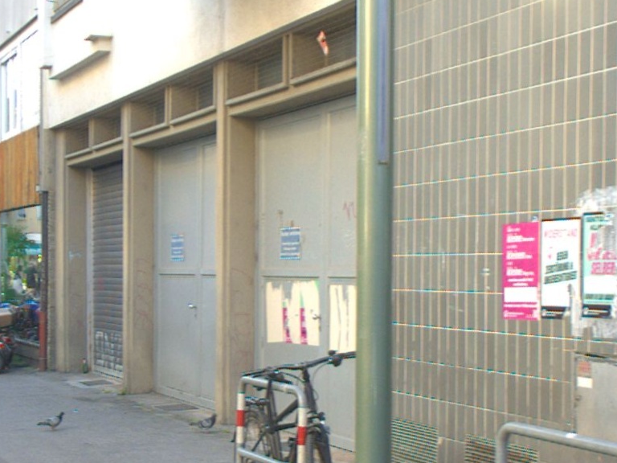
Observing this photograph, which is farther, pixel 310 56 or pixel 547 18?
pixel 310 56

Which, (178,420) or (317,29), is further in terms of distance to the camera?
(178,420)

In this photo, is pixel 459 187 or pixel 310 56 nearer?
pixel 459 187

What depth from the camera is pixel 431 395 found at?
9.60 meters

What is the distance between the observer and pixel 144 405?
1543 cm

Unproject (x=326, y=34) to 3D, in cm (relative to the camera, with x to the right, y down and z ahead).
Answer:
(16, -169, 1188)

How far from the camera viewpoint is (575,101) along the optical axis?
8.09 metres

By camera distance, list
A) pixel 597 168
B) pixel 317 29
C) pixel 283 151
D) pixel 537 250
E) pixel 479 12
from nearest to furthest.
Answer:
pixel 597 168
pixel 537 250
pixel 479 12
pixel 317 29
pixel 283 151

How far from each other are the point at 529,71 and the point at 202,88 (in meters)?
7.23

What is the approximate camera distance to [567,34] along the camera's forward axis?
26.7 ft

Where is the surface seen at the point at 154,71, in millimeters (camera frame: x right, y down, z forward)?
(-1852, -1827, 15604)

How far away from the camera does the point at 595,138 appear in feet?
25.9

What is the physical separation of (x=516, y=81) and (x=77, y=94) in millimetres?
11386

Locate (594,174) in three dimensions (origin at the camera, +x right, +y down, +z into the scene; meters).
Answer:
(1.69, -0.32, 7.91)

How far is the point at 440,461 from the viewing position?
9.44 metres

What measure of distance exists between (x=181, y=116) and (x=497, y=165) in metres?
7.14

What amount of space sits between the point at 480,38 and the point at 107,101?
9404 millimetres

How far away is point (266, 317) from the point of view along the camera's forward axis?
1362 centimetres

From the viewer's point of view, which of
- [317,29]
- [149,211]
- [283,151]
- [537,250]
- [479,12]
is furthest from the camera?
[149,211]

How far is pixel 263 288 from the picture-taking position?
13688 mm

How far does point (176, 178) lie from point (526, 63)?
843 centimetres

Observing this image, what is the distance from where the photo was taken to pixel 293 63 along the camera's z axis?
12135 millimetres

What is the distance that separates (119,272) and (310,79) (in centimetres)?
812
